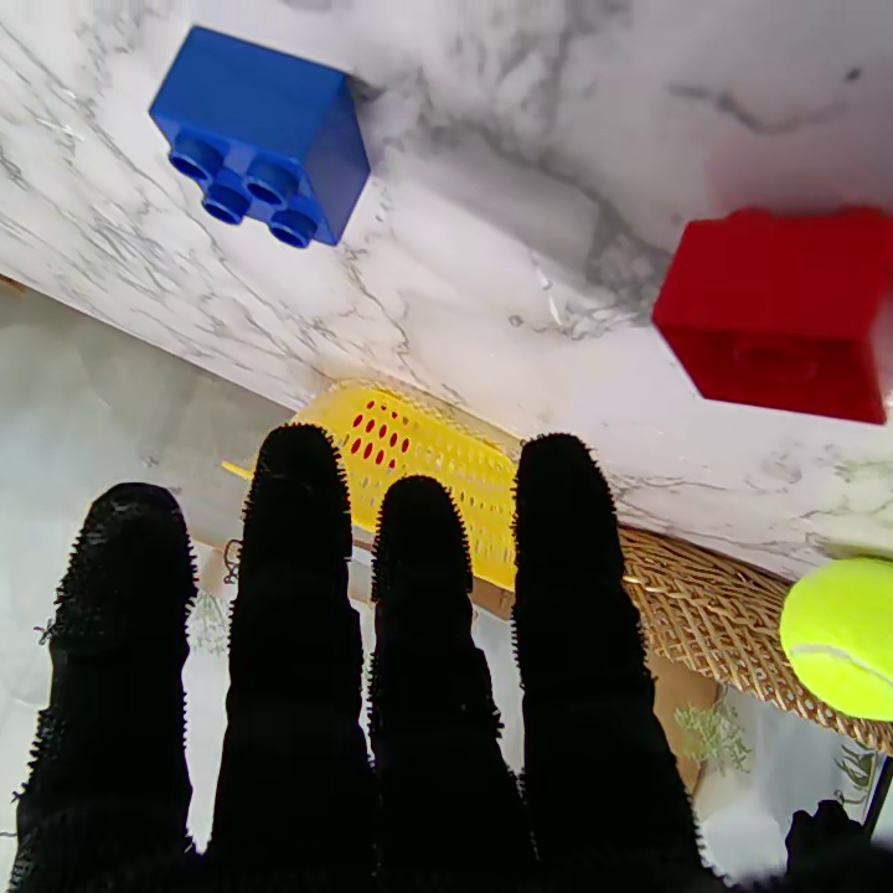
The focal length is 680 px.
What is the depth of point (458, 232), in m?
0.161
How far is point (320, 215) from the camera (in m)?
0.136
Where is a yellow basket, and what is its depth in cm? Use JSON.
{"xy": [403, 438], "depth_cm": 34.4}
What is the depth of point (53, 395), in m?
0.724
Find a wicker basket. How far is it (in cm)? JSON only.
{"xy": [706, 597], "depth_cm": 41.2}
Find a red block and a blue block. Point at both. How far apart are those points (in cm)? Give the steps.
Red block: pixel (783, 308), depth ≈ 10.0 cm
Blue block: pixel (254, 113), depth ≈ 11.9 cm
Difference across the image ≈ 9.2 cm
Depth difference = 11.9 - 10.0 = 1.9 cm
Total distance = √(difference across the image² + depth difference²) = √(9.2² + 1.9²) = 9.4 cm
